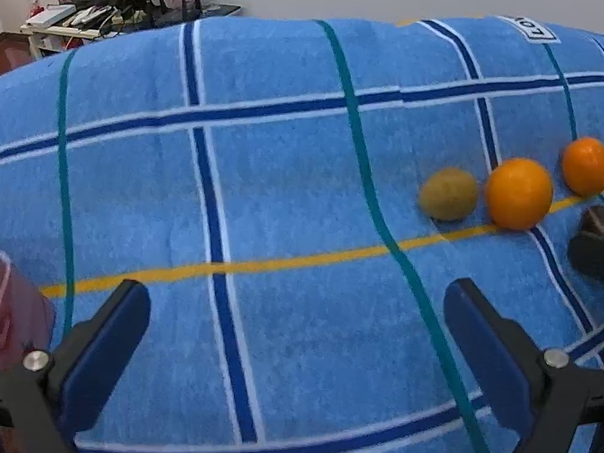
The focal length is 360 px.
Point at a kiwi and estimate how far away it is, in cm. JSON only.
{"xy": [449, 193], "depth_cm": 16.1}
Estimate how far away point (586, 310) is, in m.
0.125
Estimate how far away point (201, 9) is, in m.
1.266
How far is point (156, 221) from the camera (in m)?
0.167
